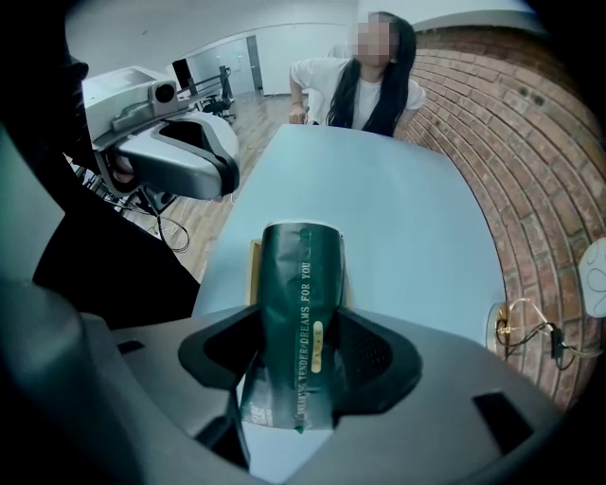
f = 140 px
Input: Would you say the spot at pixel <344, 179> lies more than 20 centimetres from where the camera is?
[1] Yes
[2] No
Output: [1] Yes
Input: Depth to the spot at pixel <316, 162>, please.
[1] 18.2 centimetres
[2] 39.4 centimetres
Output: [2] 39.4 centimetres
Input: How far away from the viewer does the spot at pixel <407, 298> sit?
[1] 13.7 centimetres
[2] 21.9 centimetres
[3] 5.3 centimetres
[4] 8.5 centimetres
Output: [2] 21.9 centimetres
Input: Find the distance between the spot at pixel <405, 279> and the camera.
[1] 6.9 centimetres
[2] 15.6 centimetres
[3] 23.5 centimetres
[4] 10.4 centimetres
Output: [3] 23.5 centimetres
